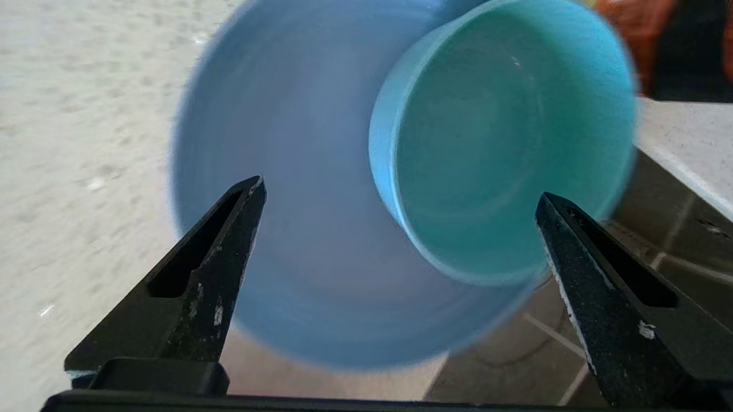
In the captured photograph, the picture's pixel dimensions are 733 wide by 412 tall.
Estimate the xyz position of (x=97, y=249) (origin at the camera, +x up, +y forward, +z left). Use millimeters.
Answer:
(-18, 173, 127)

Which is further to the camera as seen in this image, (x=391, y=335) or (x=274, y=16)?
(x=391, y=335)

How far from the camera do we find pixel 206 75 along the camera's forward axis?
16.3 centimetres

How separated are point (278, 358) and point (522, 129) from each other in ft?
0.642

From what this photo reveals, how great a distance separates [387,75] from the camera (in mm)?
187

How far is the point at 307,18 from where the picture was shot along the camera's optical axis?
16.6 cm

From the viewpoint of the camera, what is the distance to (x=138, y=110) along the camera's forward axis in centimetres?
16.4

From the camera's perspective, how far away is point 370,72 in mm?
186

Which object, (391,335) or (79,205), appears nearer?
(79,205)

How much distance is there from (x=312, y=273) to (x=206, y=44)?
0.125m

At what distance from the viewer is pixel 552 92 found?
0.206 metres

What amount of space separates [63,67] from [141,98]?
2.9 cm

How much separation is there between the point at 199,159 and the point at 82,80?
0.055m

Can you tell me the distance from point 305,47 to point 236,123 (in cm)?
4.8

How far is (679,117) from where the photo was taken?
262 mm

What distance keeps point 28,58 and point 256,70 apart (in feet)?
0.287

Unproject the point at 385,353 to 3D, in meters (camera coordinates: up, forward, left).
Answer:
(-0.089, 0.230, -0.012)

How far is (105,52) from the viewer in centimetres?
15.5

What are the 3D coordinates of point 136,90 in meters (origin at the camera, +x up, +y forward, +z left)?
(0.053, 0.162, 0.101)

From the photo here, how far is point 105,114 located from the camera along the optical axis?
16.1 cm
